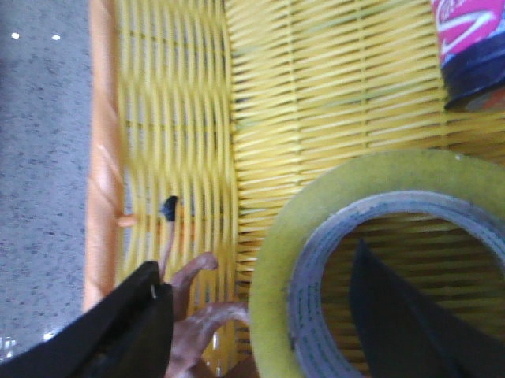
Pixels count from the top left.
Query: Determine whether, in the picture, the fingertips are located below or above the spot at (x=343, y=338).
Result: above
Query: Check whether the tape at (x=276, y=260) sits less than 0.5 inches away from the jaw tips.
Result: nope
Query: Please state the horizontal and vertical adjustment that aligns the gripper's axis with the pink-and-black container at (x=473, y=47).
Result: right: 3.0 inches; up: 2.6 inches
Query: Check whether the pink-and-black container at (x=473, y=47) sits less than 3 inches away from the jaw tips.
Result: nope
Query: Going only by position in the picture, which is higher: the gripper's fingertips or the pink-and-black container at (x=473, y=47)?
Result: the pink-and-black container at (x=473, y=47)
